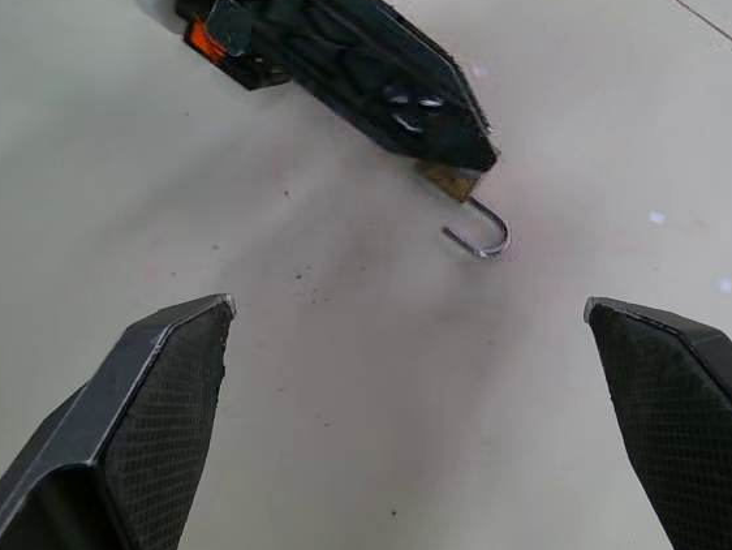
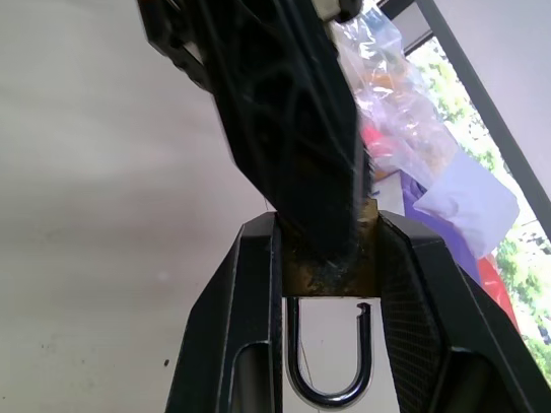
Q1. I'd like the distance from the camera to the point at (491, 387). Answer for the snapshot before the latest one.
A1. In camera coordinates, the point at (491, 387) has a depth of 16.6 centimeters.

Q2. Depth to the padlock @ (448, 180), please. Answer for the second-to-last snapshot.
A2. The padlock @ (448, 180) has a depth from the camera of 19.9 centimeters.

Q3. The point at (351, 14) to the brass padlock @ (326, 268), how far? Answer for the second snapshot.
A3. Taking depth into account, the point at (351, 14) and the brass padlock @ (326, 268) are 7.9 centimeters apart.

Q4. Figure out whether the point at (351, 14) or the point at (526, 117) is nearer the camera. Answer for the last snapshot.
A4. Looking at the point at (526, 117) and the point at (351, 14), what sits nearer the lens is the point at (351, 14).

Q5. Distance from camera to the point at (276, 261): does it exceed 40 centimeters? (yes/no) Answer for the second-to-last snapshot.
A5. no

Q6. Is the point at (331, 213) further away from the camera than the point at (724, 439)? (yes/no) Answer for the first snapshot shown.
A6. yes

